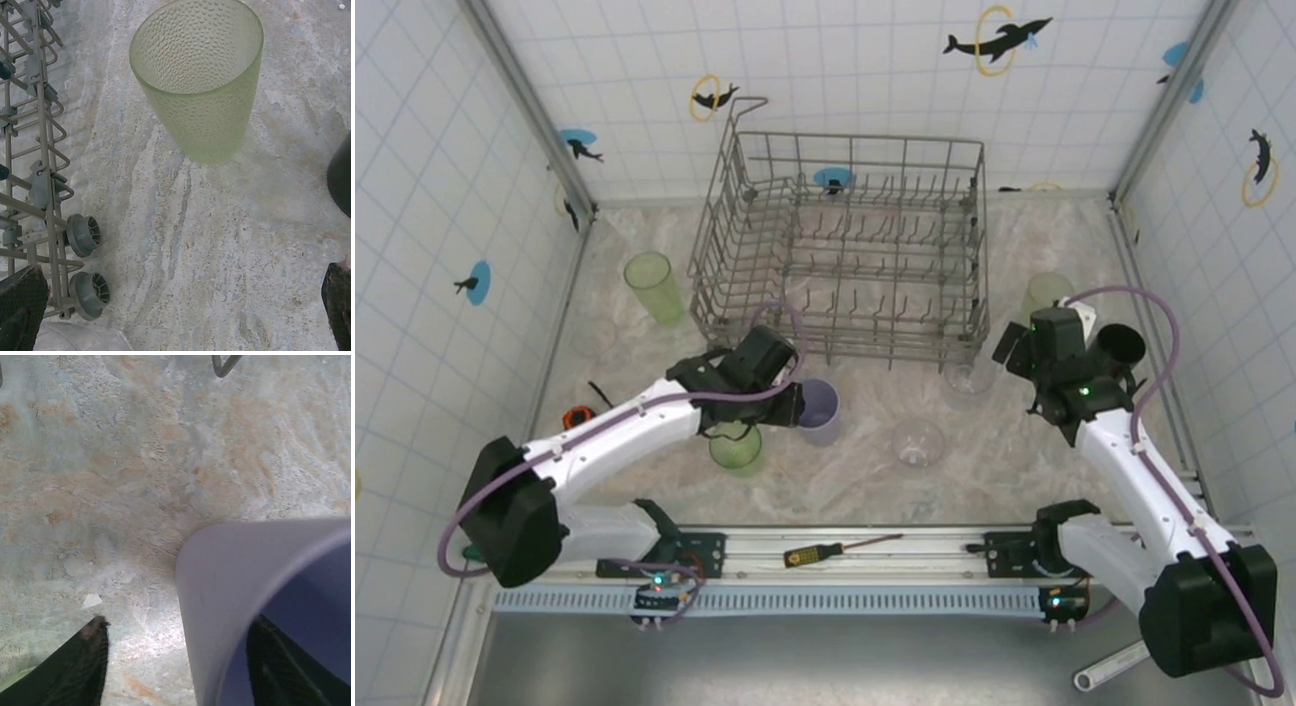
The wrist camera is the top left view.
how far left-right is the dish rack at pixel (36,186) relative to the hand
Left by 9.6 cm.
Along the approach direction, how far is the dish rack at pixel (36,186) past the fingertips?
About 9.4 cm.
